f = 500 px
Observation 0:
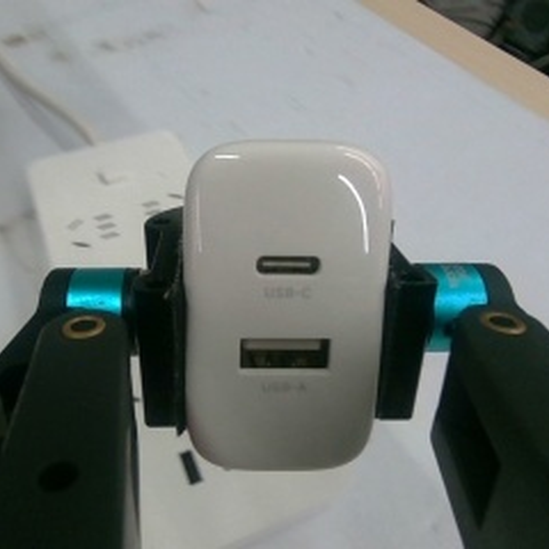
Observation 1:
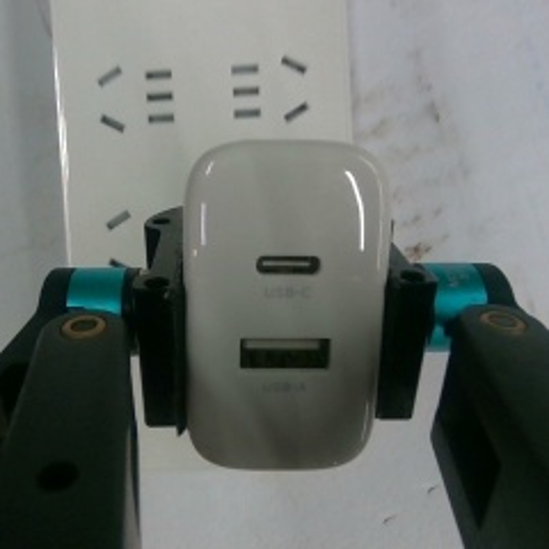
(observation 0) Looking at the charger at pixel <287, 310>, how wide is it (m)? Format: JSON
{"result_m": 0.034}
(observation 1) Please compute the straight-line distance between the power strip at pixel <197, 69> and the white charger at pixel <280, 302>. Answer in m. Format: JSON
{"result_m": 0.088}
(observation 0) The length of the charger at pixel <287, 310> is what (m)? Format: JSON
{"result_m": 0.059}
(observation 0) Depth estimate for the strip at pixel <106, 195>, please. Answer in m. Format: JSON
{"result_m": 0.261}
